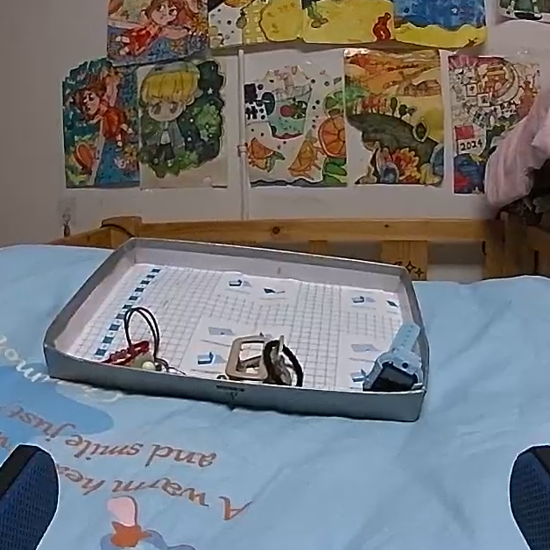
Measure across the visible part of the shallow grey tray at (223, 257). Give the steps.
True size ≈ 37.8 cm
Edges: (65, 305), (428, 348)
Apparent size = √((428 − 65)² + (348 − 305)²) = 366 px
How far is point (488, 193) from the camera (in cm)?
123.5
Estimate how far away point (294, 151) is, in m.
1.40
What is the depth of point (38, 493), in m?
0.09
